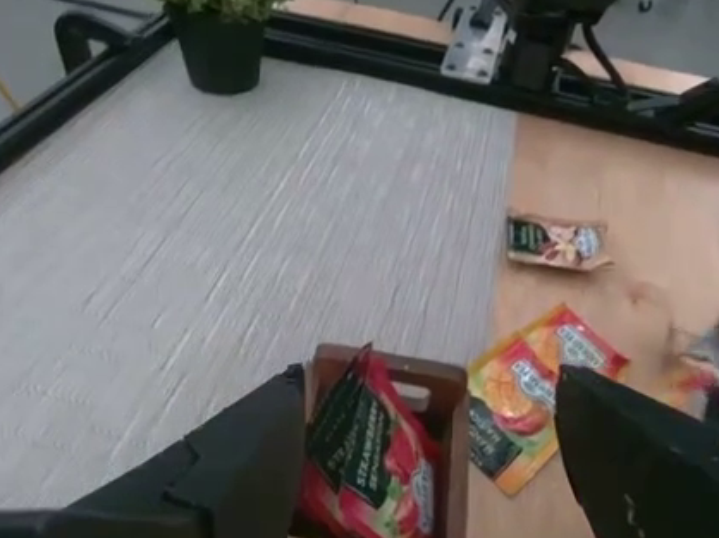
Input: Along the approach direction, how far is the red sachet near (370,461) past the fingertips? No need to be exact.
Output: Around 8 centimeters
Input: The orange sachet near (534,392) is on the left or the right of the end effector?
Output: Right
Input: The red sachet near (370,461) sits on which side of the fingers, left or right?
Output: Left
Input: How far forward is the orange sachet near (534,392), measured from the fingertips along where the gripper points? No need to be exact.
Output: Around 18 centimeters
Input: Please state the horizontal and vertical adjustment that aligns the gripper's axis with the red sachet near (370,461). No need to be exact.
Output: Left: 1 centimeter, down: 8 centimeters
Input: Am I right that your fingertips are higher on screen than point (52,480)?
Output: Yes
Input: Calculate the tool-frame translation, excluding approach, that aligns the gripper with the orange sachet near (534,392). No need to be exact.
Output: Right: 8 centimeters, down: 11 centimeters
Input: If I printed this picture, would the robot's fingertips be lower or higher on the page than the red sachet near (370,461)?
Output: Higher
